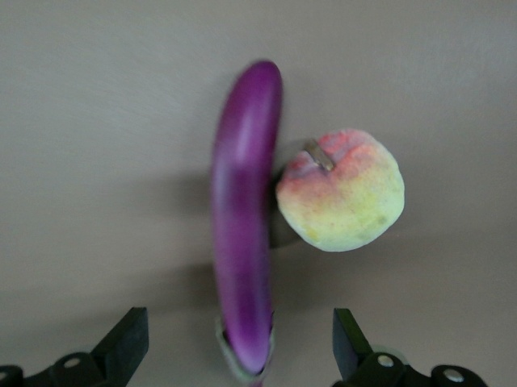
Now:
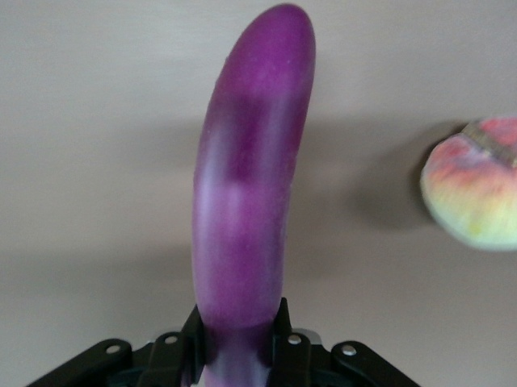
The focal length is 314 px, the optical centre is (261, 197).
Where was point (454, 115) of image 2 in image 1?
[301, 135]
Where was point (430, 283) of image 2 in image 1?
[312, 297]
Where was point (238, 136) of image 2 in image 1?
moved
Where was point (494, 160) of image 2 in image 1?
[318, 168]
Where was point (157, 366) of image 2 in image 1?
on the gripper
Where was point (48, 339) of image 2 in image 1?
out of view
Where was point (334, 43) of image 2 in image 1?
[181, 77]
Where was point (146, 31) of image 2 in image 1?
out of view
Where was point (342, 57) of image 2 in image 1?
[190, 89]
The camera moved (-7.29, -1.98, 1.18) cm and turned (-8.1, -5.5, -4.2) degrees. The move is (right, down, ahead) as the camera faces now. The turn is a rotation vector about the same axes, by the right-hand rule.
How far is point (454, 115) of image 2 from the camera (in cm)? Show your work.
Match in image 1: (301, 135)
Lens distortion: small
With the camera's turn undone = (301, 135) rotated by (8.1, 5.5, 4.2) degrees = (341, 90)
Shift in x = 341 - 454 = -113 px
Pixels from centre = 341 - 261 = 80 px
Depth = (focal length * move right - pixels from centre * move ahead) / shift = (314 * (-7.29) - 80 * 1.18) / (-113) = (-2289.06 - 94.4) / (-113) = -2383.46 / (-113) = 21.1 cm
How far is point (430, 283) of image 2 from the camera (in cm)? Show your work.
Match in image 1: (312, 297)
Lens distortion: small
With the camera's turn undone = (312, 297) rotated by (8.1, 5.5, 4.2) degrees = (335, 256)
Shift in x = 335 - 430 = -95 px
Pixels from centre = 335 - 261 = 74 px
Depth = (focal length * move right - pixels from centre * move ahead) / shift = (314 * (-7.29) - 74 * 1.18) / (-95) = (-2289.06 - 87.32) / (-95) = -2376.38 / (-95) = 25.0 cm
